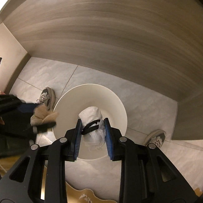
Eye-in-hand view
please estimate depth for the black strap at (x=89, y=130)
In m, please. Maybe 0.115 m.
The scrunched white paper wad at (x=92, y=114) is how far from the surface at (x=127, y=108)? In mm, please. Approximately 461 mm.
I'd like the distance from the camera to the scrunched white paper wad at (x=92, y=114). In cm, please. I'd estimate 12.4 cm.
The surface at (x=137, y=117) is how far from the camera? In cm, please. The depth is 53.2 cm.
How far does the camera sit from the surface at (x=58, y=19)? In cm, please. That's 28.7 cm.
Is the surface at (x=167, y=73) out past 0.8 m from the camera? No
